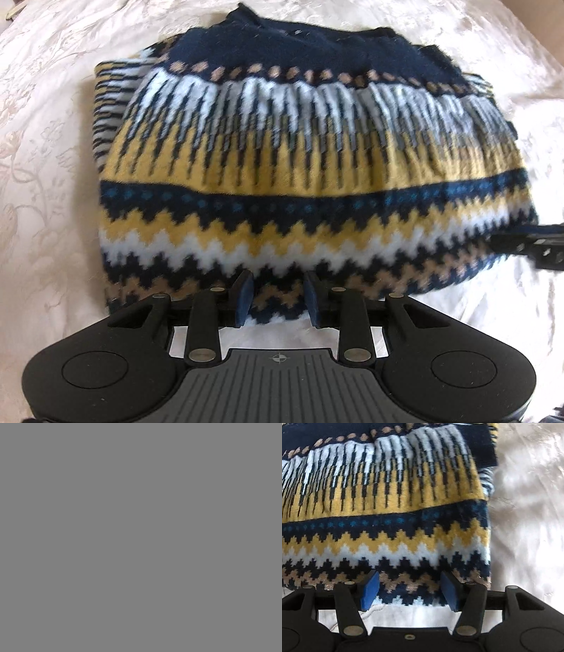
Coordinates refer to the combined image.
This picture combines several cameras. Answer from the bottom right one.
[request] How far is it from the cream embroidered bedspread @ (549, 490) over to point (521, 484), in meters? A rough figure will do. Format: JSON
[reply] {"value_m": 0.03}
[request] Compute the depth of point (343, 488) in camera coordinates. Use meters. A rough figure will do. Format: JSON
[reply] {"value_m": 0.17}
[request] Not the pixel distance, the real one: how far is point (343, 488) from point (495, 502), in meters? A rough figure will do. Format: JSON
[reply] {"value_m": 0.14}
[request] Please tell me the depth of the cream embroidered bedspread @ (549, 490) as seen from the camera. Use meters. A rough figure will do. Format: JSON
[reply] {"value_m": 0.15}
